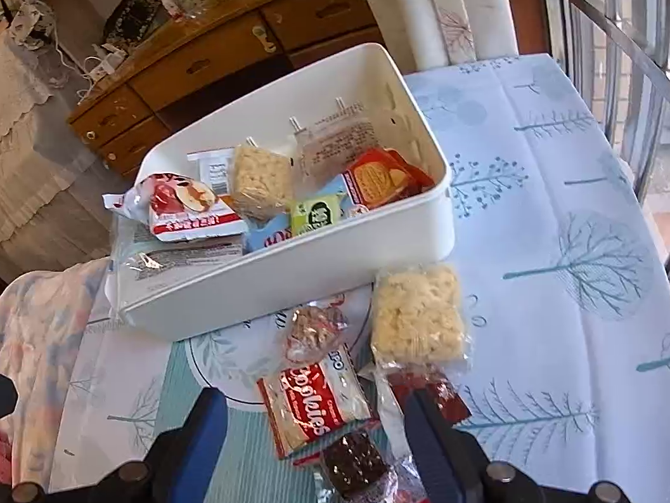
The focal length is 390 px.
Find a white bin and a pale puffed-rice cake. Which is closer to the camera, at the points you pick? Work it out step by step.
White bin: at (289, 289), depth ≈ 31.0 cm
Pale puffed-rice cake: at (419, 318), depth ≈ 24.3 cm
Depths: 24.3 < 31.0
Answer: pale puffed-rice cake
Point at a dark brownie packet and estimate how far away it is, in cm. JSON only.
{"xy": [355, 467], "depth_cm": 23.5}
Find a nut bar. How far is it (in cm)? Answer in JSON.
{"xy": [314, 330], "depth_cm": 27.1}
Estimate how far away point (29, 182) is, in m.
1.234
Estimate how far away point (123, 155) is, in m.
1.257
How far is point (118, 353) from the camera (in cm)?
42.2
